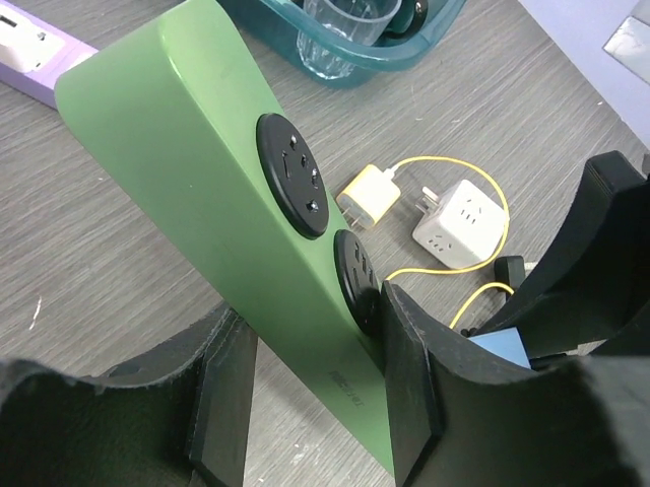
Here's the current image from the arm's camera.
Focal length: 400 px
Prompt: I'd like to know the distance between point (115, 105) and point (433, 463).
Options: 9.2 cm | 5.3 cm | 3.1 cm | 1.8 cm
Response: 9.2 cm

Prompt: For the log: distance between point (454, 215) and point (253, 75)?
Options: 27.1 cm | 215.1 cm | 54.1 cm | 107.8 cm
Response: 27.1 cm

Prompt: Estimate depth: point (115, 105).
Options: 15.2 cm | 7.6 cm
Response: 7.6 cm

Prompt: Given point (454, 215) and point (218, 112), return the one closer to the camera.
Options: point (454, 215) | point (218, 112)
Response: point (218, 112)

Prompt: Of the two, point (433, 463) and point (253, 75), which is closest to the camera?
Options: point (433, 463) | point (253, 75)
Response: point (433, 463)

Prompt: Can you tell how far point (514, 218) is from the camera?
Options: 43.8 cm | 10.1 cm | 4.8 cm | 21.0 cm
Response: 43.8 cm

